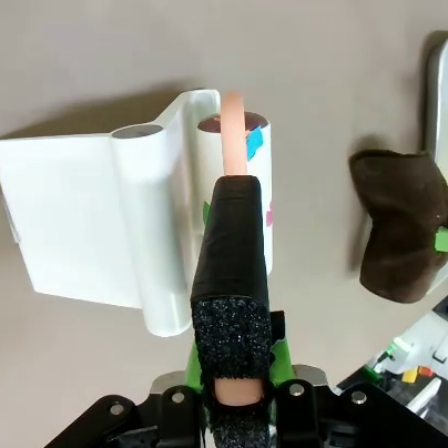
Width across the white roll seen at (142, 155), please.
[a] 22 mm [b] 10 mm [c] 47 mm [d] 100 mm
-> [a]
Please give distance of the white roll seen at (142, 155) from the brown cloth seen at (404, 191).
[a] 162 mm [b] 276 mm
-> [b]
